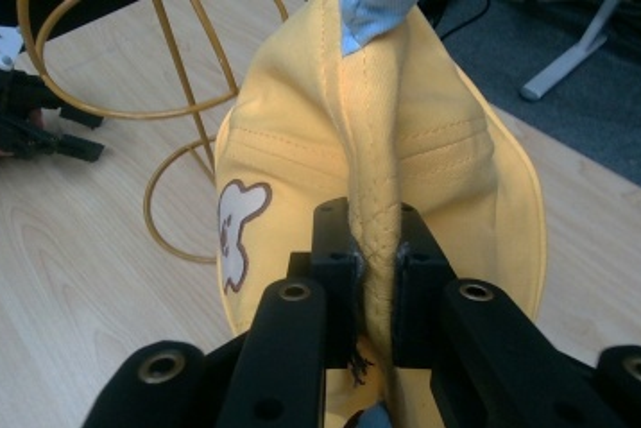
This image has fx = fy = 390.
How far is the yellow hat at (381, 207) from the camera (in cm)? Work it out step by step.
Real span: about 8.5 cm
Edges: (381, 36), (381, 396)
Apparent span = 396 - 36 = 360 px
Distance from the camera = focal length * real span / apparent span = 390 * 8.5 / 360 = 9.2 cm
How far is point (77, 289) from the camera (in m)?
0.348
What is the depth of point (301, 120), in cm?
12.5
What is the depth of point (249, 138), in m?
0.141
